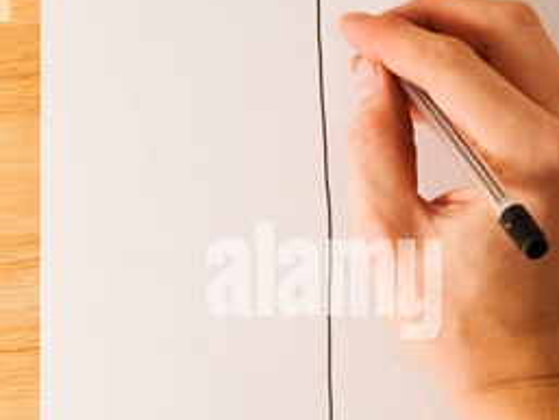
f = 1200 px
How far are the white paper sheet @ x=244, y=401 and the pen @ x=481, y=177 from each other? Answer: 12.5 cm.
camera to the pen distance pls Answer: 39.8 cm.
